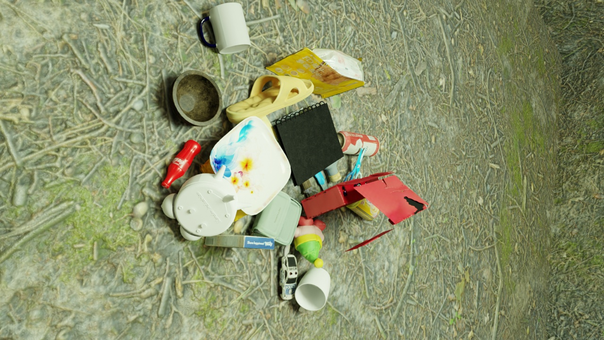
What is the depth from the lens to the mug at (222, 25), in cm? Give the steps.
Edges: (198, 30), (248, 30)
Actual size across the line of sight ~ 11.7 cm
Apparent size = 248 - 198 = 50 px
Focal length ~ 430 px
Depth = focal length * actual size / apparent size = 430 * 11.7 / 50 = 100.6 cm
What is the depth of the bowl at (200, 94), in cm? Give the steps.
Edges: (198, 70), (198, 126)
Actual size across the line of sight ~ 12.2 cm
Apparent size = 126 - 70 = 56 px
Depth = focal length * actual size / apparent size = 430 * 12.2 / 56 = 93.7 cm
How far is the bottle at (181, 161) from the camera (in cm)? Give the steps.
Edges: (196, 141), (163, 187)
Actual size across the line of sight ~ 12.1 cm
Apparent size = sqrt((196 - 163)**2 + (187 - 141)**2) = 57 px
Depth = focal length * actual size / apparent size = 430 * 12.1 / 57 = 91.3 cm
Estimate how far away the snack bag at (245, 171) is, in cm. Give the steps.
Edges: (226, 133), (274, 198)
Actual size across the line of sight ~ 19.1 cm
Apparent size = sqrt((274 - 226)**2 + (198 - 133)**2) = 81 px
Depth = focal length * actual size / apparent size = 430 * 19.1 / 81 = 101.4 cm
